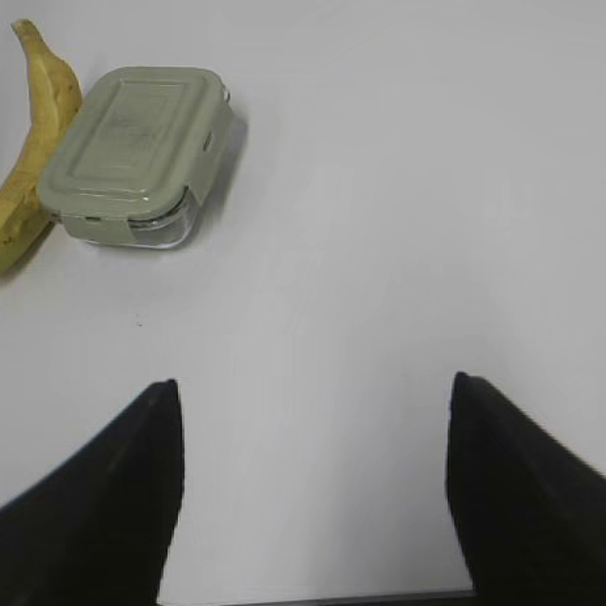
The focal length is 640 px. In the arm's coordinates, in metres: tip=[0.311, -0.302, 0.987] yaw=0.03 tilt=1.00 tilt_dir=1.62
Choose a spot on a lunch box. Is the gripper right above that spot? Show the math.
Lunch box: at (135, 156)
Going straight down, the gripper lands at: (325, 600)
Error right in the picture ≈ -0.115 m
Error up in the picture ≈ 0.257 m
Picture right, in the arm's axes = (cos(yaw), sin(yaw)) = (cos(0.03), sin(0.03)) = (1.000, 0.030)
Picture up, in the arm's axes = (-sin(yaw), cos(yaw)) = (-0.030, 1.000)
Move = error right × picture right + error up × picture up = -0.115 × (1.000, 0.030) + 0.257 × (-0.030, 1.000) = (-0.123, 0.254) m
Goal = tip + move = (0.311, -0.302) + (-0.123, 0.254) = (0.188, -0.048) m
Length of the move = √((-0.123)² + 0.254²) = 0.282 m
Lined up (within 0.02 m)? 0.282 ≥ 0.02, so no
